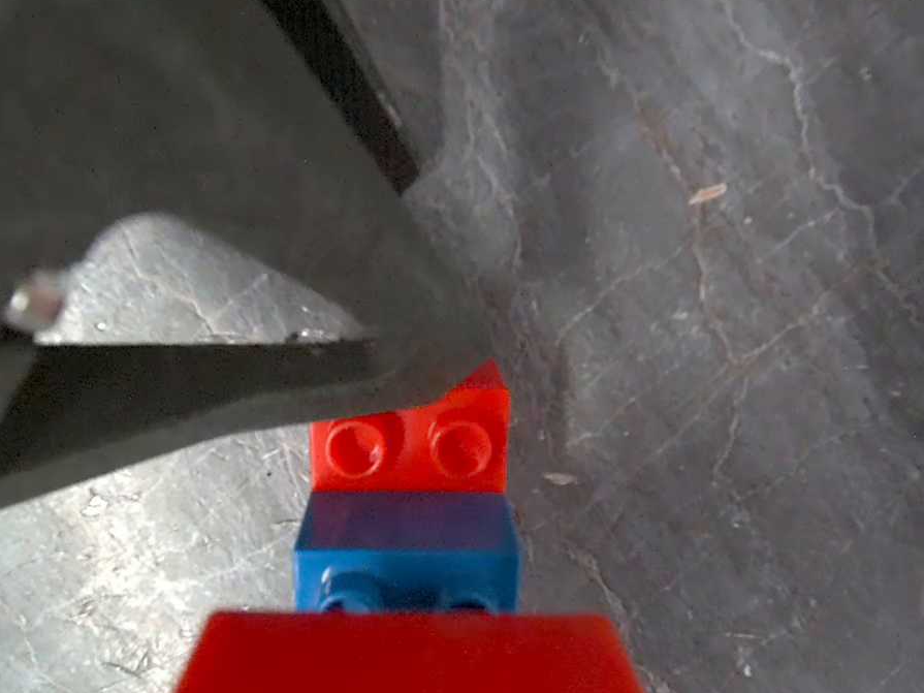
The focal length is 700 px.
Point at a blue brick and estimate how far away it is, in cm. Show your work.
Pixel: (387, 552)
Opposite edges: (295, 551), (520, 552)
Apparent size = sqrt((520 - 295)**2 + (552 - 551)**2) = 225 px
Physical size ~ 3.1 cm
Depth = focal length * physical size / apparent size = 700 * 3.1 / 225 = 9.6 cm
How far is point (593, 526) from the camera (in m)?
0.136
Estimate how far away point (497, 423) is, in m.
0.111
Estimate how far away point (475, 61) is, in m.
0.119
